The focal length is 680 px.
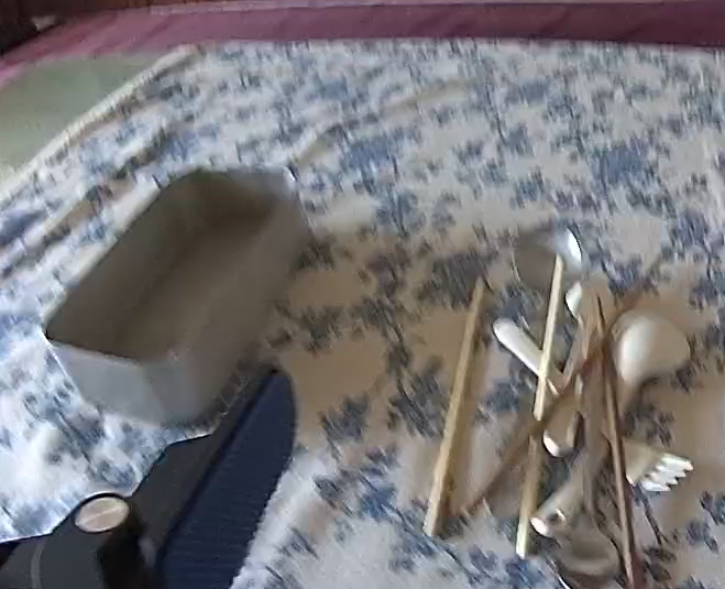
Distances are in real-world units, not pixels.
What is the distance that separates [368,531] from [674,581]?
0.497ft

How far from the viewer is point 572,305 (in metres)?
0.400

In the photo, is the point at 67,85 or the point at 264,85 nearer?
the point at 264,85

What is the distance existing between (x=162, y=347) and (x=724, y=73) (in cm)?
64.4

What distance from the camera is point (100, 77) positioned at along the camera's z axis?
0.962 m

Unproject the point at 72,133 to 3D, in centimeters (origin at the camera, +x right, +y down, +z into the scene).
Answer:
(-37.7, -18.6, 78.9)

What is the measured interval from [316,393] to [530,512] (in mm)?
151

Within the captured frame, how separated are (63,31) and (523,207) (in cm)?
170.7

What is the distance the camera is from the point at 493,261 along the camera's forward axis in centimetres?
47.8

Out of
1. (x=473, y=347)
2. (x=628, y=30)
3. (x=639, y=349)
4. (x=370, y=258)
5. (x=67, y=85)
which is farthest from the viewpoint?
(x=628, y=30)

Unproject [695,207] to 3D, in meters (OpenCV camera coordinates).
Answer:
(0.258, -0.065, 0.479)

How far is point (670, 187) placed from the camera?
19.90 inches

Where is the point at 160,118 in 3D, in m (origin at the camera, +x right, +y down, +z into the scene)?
(-0.254, -0.204, 0.786)

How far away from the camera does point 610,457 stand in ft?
1.096

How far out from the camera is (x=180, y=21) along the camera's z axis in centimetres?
153.9

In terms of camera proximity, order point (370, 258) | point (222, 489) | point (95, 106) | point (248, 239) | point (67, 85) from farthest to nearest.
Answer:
1. point (67, 85)
2. point (95, 106)
3. point (248, 239)
4. point (370, 258)
5. point (222, 489)

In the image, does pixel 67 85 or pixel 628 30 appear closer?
pixel 67 85

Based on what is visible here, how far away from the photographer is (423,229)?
0.522m

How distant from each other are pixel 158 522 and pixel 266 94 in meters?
0.759

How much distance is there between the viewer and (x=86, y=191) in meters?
0.665

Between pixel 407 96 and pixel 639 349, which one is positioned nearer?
pixel 639 349

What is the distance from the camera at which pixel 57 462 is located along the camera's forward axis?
398 mm

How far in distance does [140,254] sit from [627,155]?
16.50 inches
